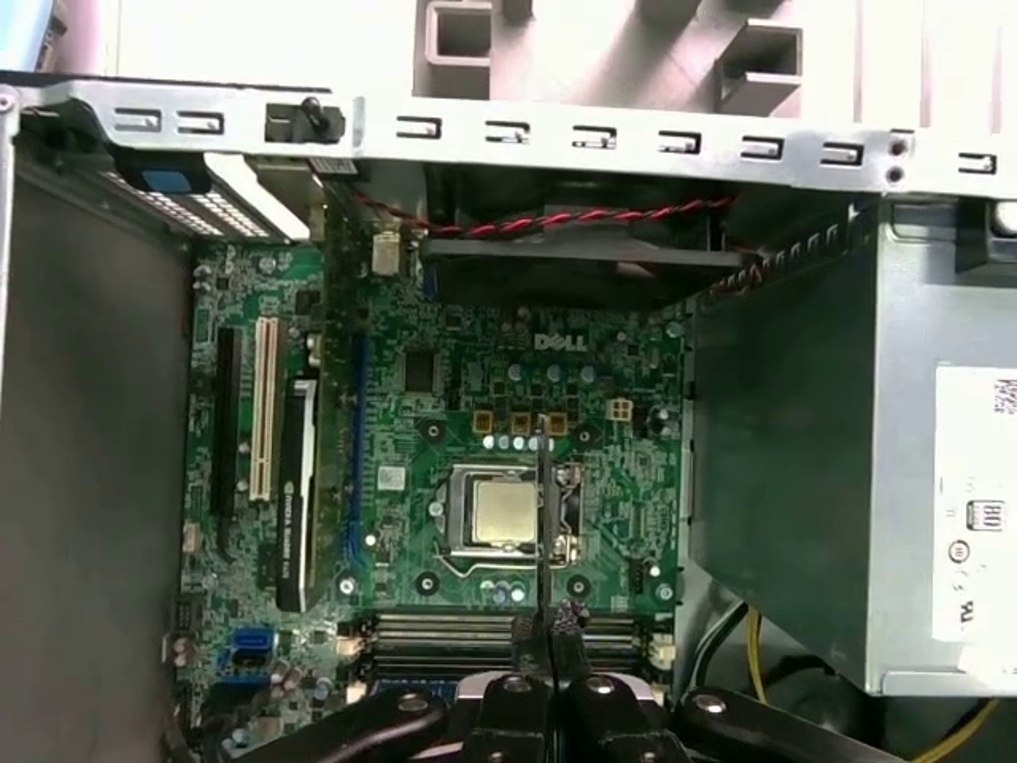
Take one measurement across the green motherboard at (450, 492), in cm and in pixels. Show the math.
Physical span ~ 24.1 cm
Edges: (188, 475), (676, 508)
Apparent span = sqrt((676 - 188)**2 + (508 - 475)**2) = 489 px
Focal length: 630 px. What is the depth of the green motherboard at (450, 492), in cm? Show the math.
Distance from the camera = focal length * physical span / apparent span = 630 * 24.1 / 489 = 31.0 cm
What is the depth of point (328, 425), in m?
0.247
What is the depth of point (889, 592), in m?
0.177
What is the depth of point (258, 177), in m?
0.210
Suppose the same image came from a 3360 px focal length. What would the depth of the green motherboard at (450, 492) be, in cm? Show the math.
Distance from the camera = focal length * physical span / apparent span = 3360 * 24.1 / 489 = 165.6 cm
